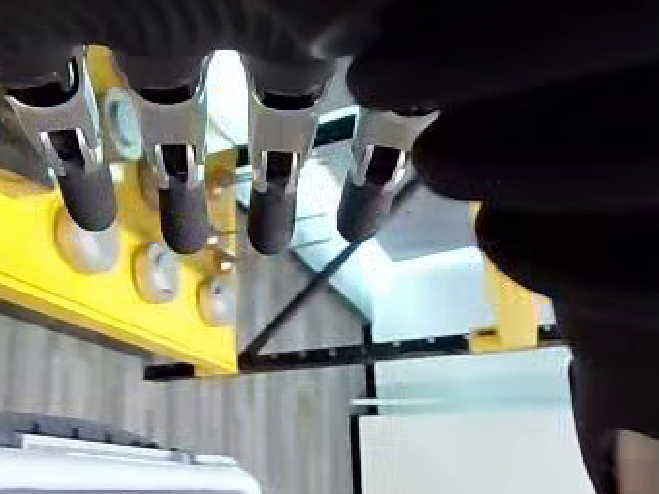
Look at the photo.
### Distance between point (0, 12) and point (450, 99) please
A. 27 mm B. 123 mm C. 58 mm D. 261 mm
C

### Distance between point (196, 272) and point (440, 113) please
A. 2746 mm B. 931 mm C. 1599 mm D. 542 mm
B

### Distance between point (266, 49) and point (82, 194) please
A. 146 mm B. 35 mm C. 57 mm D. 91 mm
D

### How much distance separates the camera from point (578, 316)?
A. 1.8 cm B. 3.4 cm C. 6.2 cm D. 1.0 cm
C

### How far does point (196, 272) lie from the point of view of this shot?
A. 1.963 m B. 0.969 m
B

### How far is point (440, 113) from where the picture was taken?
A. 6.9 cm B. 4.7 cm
A

